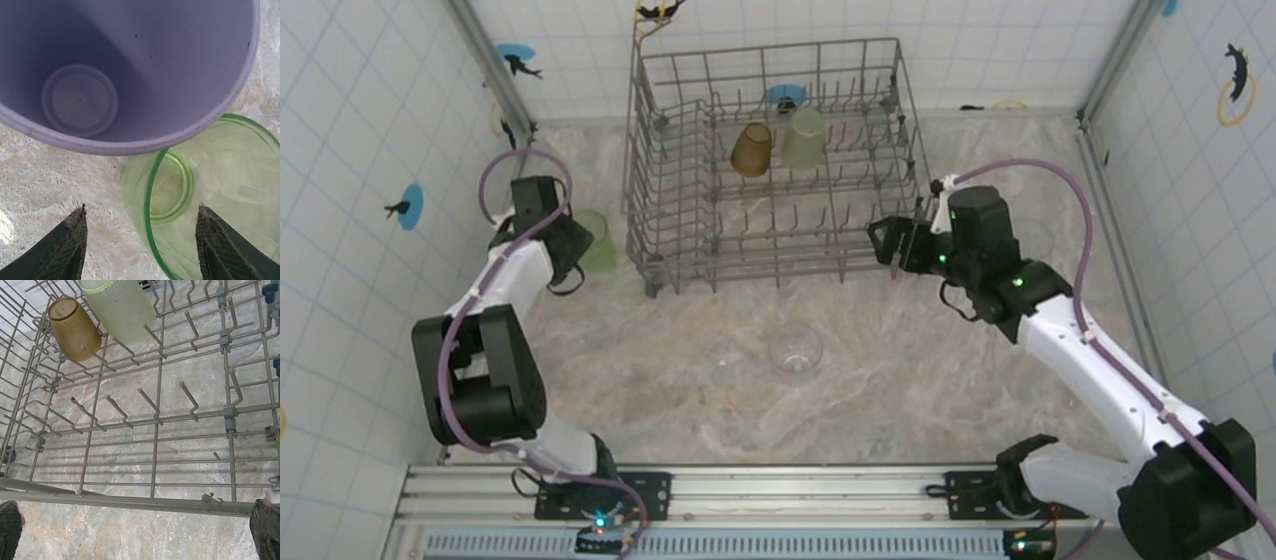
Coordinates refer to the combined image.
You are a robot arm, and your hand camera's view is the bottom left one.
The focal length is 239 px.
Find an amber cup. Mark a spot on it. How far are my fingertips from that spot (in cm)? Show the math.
Where the fingertips would meet: pixel (135, 513), depth ~ 9.5 cm
Amber cup: pixel (75, 328), depth ~ 36.1 cm
Forward = object depth - fingertip depth = 36.1 - 9.5 = 26.6 cm
Right of the fingertips ~ -8.6 cm
Down from the fingertips ~ -18.4 cm
Straight-line distance = sqrt(forward**2 + right**2 + down**2) = sqrt(26.6**2 + (-8.6)**2 + (-18.4)**2) = 33.5 cm
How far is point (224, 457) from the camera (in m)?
0.28
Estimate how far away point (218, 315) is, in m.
0.37
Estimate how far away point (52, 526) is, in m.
0.37
